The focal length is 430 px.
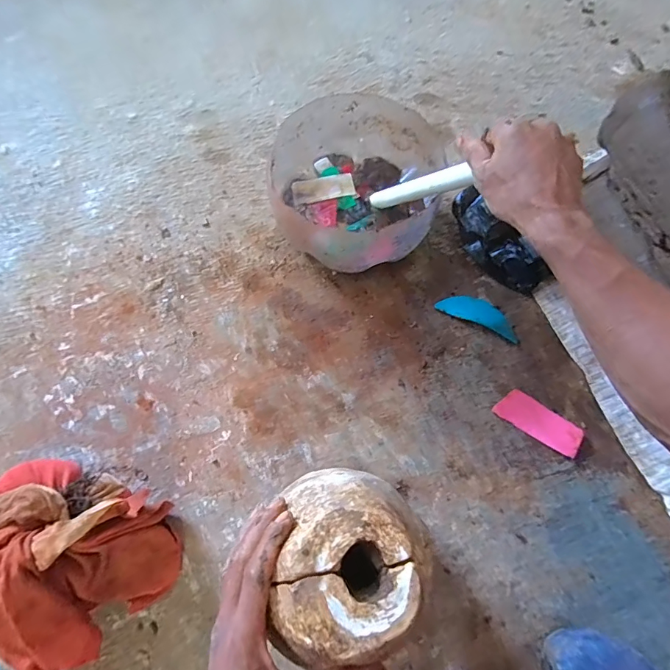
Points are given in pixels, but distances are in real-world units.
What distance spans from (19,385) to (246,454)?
32.2cm

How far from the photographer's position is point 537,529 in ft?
1.73

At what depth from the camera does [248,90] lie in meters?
0.78

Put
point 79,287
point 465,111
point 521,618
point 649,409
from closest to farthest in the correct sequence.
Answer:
point 649,409 → point 521,618 → point 79,287 → point 465,111

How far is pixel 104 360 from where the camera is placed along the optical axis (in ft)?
1.93

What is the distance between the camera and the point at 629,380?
0.34m

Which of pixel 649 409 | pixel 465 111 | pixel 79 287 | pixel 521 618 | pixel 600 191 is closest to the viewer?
pixel 649 409

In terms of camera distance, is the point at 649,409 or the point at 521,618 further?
the point at 521,618

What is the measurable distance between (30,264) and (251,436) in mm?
429

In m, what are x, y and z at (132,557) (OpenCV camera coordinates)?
(-0.222, 0.243, 0.472)

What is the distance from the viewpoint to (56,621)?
1.369 feet

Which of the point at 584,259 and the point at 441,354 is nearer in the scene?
the point at 584,259

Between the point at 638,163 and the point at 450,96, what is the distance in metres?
0.41

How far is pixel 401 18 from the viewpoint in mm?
857

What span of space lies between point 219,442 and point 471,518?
33.0 cm

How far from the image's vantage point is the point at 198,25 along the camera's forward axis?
825mm

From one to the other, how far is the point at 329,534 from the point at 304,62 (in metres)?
0.82

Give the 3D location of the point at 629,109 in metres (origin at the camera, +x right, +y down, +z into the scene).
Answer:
(0.337, -0.257, 0.483)

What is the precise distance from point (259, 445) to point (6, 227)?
0.53 m

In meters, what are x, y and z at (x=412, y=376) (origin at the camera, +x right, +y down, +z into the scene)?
(0.108, 0.058, 0.594)

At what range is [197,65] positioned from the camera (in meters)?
0.80

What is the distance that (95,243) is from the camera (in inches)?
25.88

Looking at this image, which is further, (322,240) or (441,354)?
(441,354)
